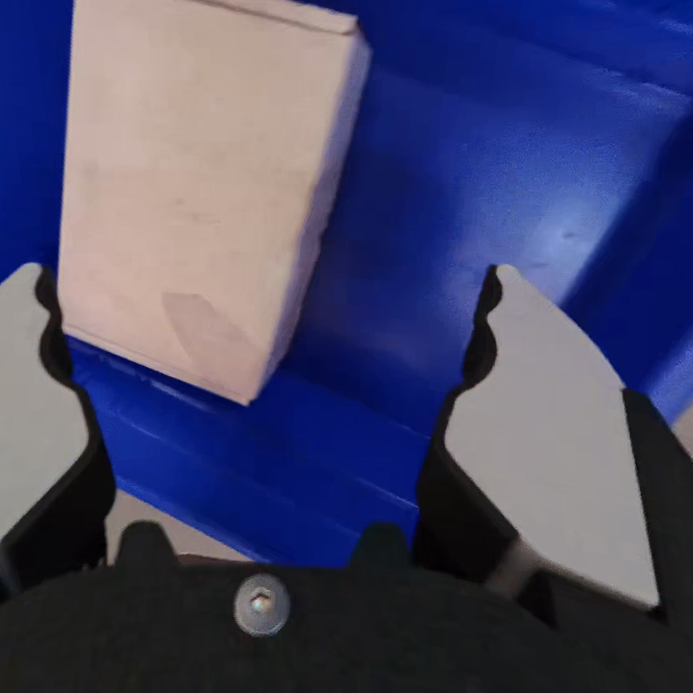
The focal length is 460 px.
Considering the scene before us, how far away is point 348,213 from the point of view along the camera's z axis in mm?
217

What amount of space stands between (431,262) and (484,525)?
16.8 centimetres

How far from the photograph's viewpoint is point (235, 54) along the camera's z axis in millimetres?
141

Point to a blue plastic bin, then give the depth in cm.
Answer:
[491, 47], 18.1 cm

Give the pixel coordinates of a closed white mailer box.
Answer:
(202, 171)

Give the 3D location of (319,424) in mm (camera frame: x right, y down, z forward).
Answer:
(-16, 37, 238)

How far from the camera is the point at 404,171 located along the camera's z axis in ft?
0.68

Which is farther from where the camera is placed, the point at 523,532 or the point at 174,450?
the point at 174,450

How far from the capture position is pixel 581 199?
20.5 centimetres

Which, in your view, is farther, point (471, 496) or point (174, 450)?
point (174, 450)

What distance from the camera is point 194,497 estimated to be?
181 mm

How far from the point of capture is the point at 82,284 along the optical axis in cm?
18.8

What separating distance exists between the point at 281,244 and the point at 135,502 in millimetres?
252

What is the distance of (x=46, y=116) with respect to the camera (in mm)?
180

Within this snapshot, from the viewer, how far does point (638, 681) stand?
0.189 ft

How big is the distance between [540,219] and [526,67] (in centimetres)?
6.2

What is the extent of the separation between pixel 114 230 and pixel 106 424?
0.08 metres

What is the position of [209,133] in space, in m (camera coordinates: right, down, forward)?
(-0.051, -0.078, 0.154)
